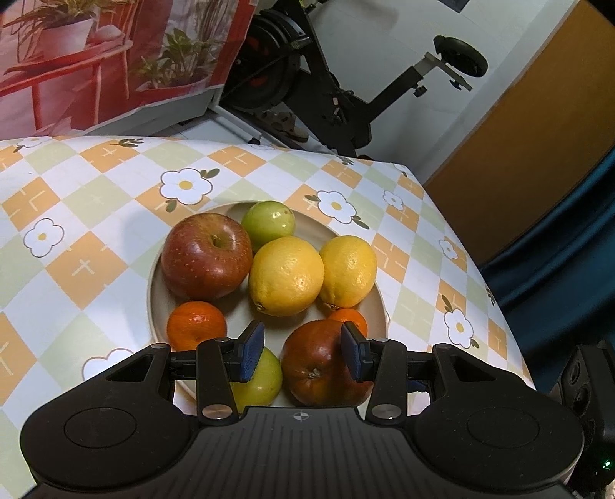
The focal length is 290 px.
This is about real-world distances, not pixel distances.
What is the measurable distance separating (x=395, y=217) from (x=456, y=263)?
12.5cm

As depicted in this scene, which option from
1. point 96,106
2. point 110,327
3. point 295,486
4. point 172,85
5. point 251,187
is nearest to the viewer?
point 295,486

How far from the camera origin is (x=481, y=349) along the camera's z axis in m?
0.313

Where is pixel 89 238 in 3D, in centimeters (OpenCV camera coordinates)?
(-18.1, -1.9, 19.7)

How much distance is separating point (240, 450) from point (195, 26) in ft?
3.400

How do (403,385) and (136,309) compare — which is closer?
(403,385)

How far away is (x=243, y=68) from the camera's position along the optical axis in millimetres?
1018

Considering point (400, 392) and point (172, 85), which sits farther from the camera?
point (172, 85)

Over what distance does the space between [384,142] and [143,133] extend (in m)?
1.060

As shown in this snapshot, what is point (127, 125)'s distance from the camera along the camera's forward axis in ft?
2.434

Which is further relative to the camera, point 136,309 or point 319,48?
point 319,48

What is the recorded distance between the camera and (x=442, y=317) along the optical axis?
1.043ft

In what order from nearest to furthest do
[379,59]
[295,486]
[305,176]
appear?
[295,486] < [305,176] < [379,59]

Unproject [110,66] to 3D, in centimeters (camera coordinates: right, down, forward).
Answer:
(-51.2, -52.1, 50.8)

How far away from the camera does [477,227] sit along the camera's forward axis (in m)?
0.730

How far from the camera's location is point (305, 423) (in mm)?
57

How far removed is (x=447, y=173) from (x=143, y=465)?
83.6 centimetres

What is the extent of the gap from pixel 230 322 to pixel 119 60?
0.799m

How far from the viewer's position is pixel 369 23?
0.917 meters

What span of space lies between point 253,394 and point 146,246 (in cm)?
15.2

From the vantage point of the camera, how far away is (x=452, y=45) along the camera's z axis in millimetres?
599

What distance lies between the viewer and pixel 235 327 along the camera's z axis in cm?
21.0

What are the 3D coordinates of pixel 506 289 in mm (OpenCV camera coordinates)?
(624, 91, 711)
